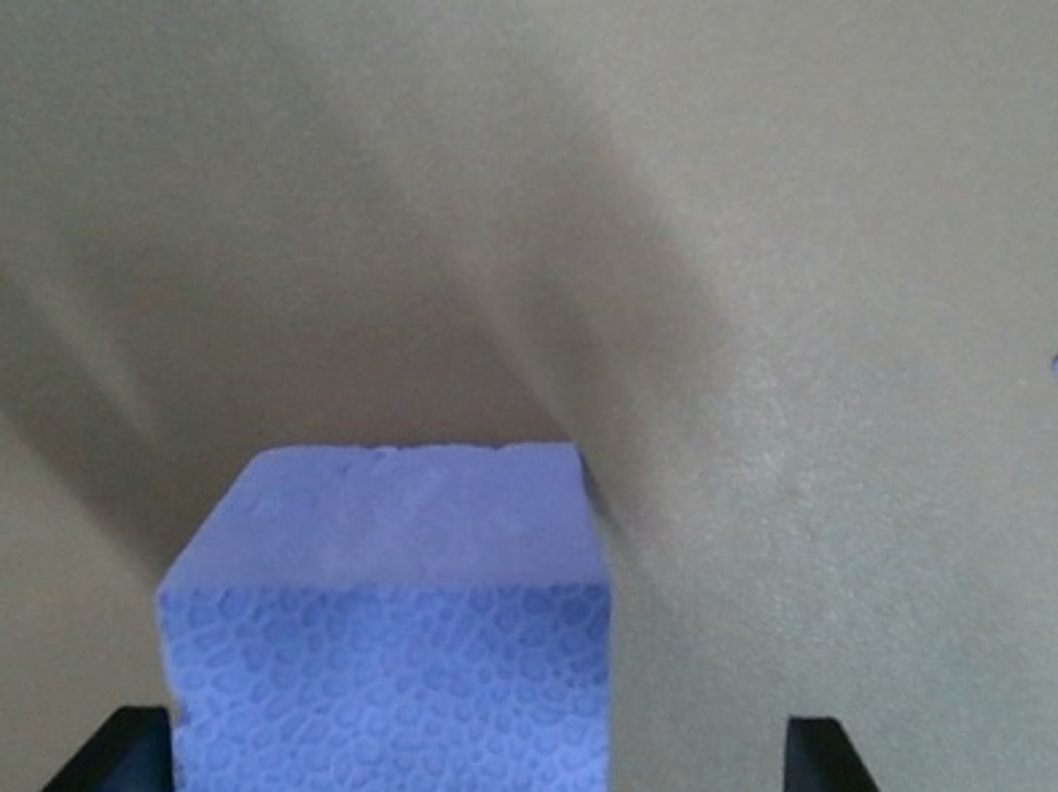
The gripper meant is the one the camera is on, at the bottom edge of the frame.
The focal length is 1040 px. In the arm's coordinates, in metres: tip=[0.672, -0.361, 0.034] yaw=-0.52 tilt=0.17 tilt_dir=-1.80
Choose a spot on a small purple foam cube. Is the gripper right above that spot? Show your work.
Small purple foam cube: pixel (393, 702)
Where the gripper would land: (480, 770)
Error right in the image ~ -0.010 m
Error up in the image ~ 0.025 m
Image right, in the arm's axes = (cos(yaw), sin(yaw)) = (cos(-0.52), sin(-0.52)) = (0.868, -0.497)
Image up, in the arm's axes = (-sin(yaw), cos(yaw)) = (0.497, 0.868)
Move = error right * image right + error up * image up = -0.010 * (0.868, -0.497) + 0.025 * (0.497, 0.868) = (0.004, 0.027) m
Goal = tip + move = (0.672, -0.361) + (0.004, 0.027) = (0.676, -0.334) m
Length of the move = sqrt(0.004**2 + 0.027**2) = 0.027 m
Lined up (within 0.02 m)? 0.027 >= 0.02, so no
